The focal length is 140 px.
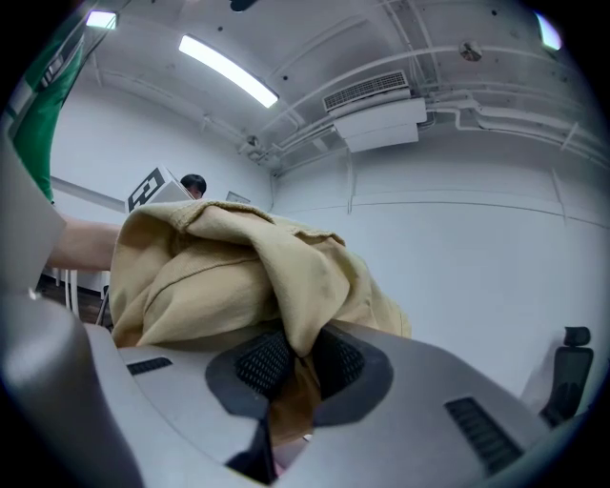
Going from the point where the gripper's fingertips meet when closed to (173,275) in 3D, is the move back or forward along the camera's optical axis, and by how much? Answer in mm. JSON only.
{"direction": "back", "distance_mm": 32}

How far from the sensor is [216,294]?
75mm

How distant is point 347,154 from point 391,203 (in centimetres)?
101.7

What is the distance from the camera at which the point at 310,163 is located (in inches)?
91.81

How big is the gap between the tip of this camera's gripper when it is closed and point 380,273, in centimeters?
146.3

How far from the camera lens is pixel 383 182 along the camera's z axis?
1510 millimetres

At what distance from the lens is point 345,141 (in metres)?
1.50

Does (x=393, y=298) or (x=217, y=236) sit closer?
(x=217, y=236)

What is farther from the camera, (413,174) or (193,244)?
(413,174)

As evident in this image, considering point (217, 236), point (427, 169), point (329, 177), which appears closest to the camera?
point (217, 236)

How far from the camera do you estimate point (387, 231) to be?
1.38m

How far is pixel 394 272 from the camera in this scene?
4.120 ft

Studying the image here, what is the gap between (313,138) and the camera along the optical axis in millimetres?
1822

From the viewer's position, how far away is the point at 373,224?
58.95 inches

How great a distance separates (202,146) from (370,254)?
2.96 metres

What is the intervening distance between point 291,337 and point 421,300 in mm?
1470

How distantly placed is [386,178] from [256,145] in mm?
1885

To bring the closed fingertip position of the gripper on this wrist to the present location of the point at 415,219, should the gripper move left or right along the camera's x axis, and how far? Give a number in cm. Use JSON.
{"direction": "right", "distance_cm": 110.1}

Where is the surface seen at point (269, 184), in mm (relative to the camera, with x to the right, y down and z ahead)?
(-744, -1311, 2821)

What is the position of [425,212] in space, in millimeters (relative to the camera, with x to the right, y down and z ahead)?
(1190, -346, 1154)

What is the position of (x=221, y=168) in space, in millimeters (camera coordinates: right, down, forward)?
(-1434, -1361, 2096)

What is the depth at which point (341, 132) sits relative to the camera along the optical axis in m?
1.38

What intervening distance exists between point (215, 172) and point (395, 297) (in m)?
3.05

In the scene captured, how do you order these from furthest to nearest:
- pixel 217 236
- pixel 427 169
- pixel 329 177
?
pixel 329 177 → pixel 427 169 → pixel 217 236

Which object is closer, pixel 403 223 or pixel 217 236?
pixel 217 236

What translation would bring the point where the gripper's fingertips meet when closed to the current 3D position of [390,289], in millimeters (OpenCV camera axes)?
(829, 354, 1132)

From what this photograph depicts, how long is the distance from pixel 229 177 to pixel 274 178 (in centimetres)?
99.0
